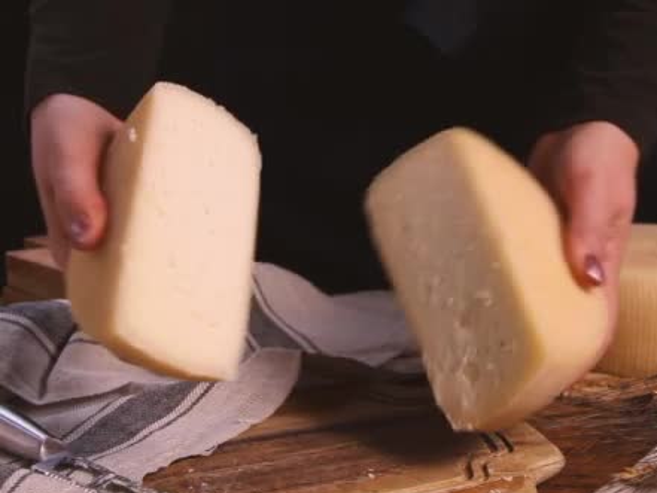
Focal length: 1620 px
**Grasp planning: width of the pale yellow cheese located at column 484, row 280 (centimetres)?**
About 9.1 cm.

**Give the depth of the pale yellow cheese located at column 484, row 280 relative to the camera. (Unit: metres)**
The pale yellow cheese located at column 484, row 280 sits about 0.856 m away.

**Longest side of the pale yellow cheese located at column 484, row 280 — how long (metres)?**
Around 0.155 m long.

